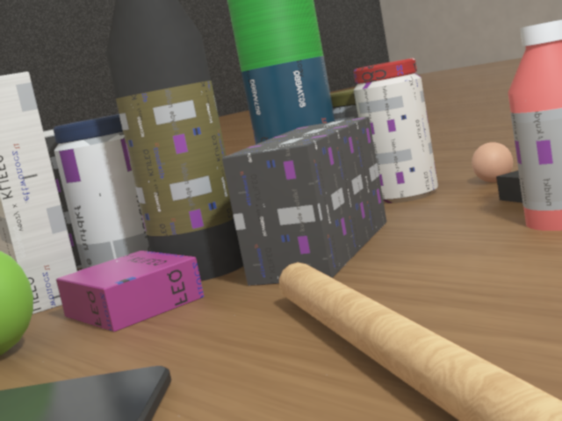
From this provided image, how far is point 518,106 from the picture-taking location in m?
0.549

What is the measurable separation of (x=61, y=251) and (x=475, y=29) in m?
3.853

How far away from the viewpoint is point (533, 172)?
0.552 meters

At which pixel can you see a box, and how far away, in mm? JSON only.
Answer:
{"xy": [130, 288], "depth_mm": 517}

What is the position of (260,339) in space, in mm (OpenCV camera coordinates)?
(-12, 74, 441)

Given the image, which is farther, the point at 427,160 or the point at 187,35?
the point at 427,160

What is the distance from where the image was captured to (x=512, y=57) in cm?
400.5

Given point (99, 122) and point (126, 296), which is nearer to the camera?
point (126, 296)

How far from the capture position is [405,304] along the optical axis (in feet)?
1.488

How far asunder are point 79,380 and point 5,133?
0.250m

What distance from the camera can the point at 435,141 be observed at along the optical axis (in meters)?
1.195

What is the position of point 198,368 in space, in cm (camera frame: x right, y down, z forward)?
(-4.4, 8.5, 41.4)

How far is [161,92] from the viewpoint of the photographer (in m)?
0.577

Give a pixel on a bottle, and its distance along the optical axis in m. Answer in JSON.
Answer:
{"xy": [539, 124], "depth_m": 0.539}

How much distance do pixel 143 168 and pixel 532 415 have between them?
0.406 m

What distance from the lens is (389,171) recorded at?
0.755 meters

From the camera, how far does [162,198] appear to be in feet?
1.945

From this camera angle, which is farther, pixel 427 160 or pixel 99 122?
pixel 427 160

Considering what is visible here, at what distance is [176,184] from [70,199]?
12.4 centimetres
